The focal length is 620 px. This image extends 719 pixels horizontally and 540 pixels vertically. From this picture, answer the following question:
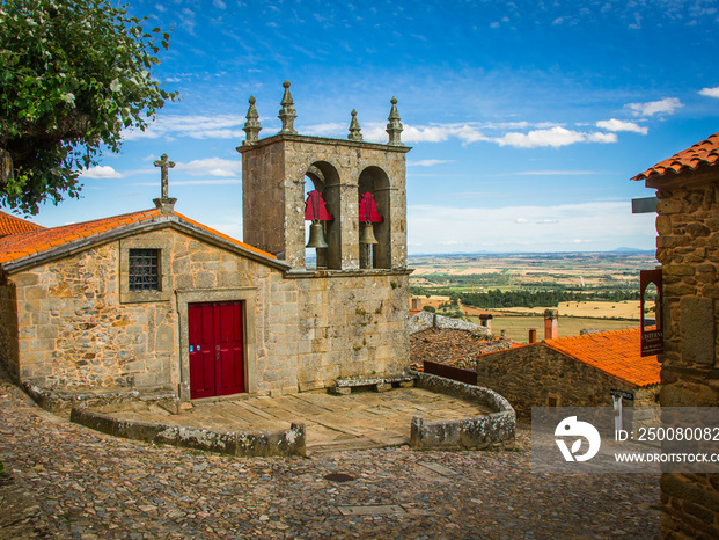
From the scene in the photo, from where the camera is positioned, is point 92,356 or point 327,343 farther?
point 327,343

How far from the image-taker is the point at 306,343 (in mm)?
14051

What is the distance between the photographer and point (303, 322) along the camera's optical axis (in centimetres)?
1403

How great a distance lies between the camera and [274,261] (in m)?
13.6

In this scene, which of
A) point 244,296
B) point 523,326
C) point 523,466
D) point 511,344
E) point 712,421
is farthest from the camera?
point 523,326

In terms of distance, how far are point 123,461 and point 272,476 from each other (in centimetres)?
199

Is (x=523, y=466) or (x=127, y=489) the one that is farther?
(x=523, y=466)

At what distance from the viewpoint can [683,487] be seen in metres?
7.12

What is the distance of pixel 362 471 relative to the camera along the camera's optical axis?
910 centimetres

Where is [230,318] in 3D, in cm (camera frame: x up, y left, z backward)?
(-104, 279, -1344)

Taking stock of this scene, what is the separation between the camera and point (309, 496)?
7818 mm

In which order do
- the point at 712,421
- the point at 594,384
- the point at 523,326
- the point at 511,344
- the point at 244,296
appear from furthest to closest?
1. the point at 523,326
2. the point at 511,344
3. the point at 594,384
4. the point at 244,296
5. the point at 712,421

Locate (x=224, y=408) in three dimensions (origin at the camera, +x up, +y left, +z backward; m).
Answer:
(-2.81, 2.75, -12.59)

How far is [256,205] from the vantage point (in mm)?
14763

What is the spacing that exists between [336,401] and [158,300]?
4357 millimetres

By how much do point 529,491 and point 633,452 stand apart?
22.8 feet

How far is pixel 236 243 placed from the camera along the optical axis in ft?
43.5

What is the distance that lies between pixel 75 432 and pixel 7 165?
4.55 m

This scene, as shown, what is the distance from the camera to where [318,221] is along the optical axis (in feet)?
47.5

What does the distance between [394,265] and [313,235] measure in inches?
89.9

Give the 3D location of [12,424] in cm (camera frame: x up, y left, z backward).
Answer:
(-234, 526, -932)

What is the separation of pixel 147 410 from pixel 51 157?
18.2 ft

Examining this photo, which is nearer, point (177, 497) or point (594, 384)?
point (177, 497)
